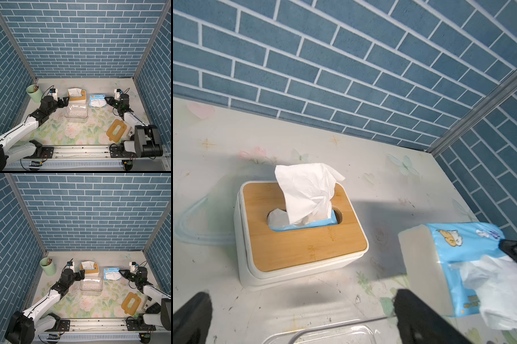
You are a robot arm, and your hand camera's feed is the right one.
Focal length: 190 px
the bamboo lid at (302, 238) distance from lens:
9.4 inches.
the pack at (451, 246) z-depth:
11.1 inches.
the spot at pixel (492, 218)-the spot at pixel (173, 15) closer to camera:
The spot at pixel (173, 15).
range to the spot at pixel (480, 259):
11.3 inches.
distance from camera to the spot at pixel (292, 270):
8.3 inches.
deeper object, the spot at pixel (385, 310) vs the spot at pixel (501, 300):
The spot at pixel (385, 310).
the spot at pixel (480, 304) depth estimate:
10.2 inches.
